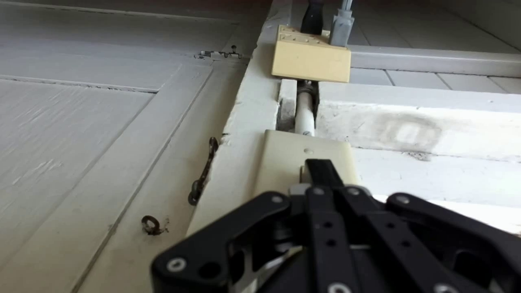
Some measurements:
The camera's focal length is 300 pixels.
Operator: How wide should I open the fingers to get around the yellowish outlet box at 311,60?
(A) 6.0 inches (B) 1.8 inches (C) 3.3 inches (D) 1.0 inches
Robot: (C) 3.3 inches
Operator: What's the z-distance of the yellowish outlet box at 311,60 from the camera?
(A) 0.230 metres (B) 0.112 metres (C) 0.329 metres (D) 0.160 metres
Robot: (C) 0.329 metres
